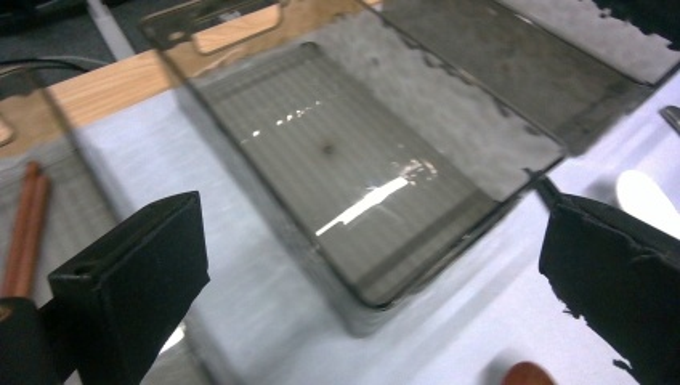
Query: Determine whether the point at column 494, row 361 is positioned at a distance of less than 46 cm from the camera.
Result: yep
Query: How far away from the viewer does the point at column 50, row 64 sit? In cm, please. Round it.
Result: 124
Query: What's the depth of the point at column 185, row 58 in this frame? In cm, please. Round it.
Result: 29
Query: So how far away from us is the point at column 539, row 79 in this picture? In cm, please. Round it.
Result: 28
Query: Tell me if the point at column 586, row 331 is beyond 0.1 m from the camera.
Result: yep
